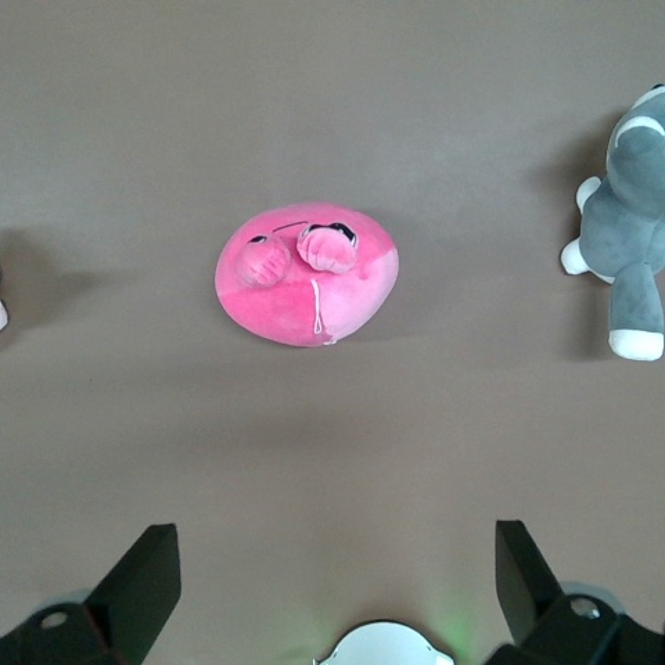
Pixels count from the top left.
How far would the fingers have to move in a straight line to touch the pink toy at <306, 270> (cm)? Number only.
34.5
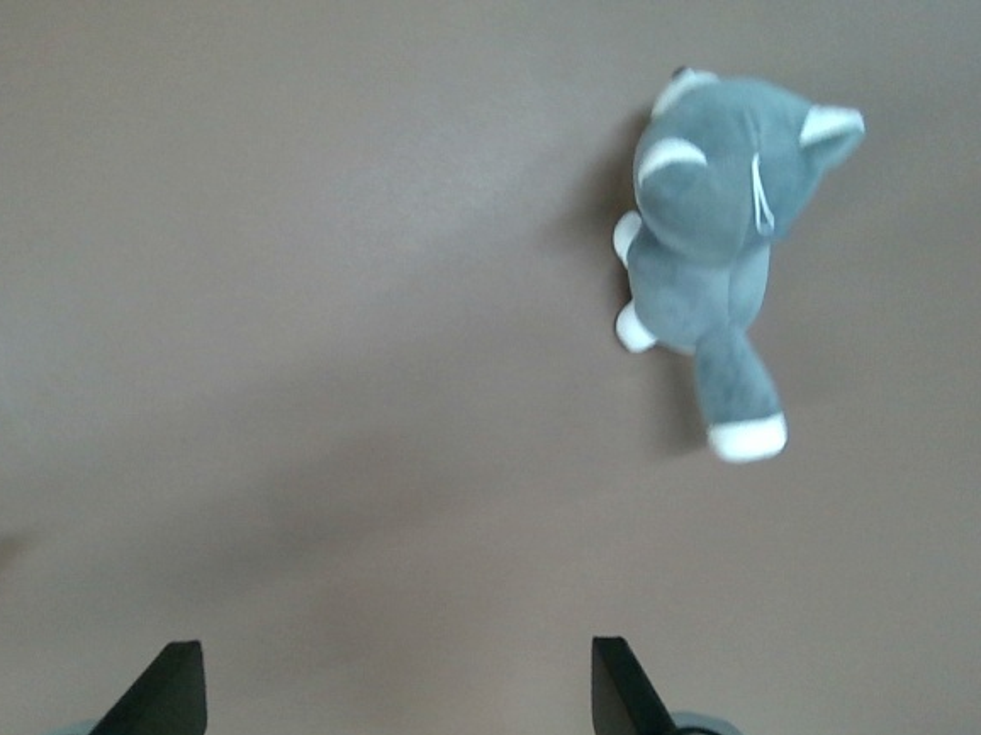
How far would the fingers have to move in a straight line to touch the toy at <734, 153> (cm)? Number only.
36.4
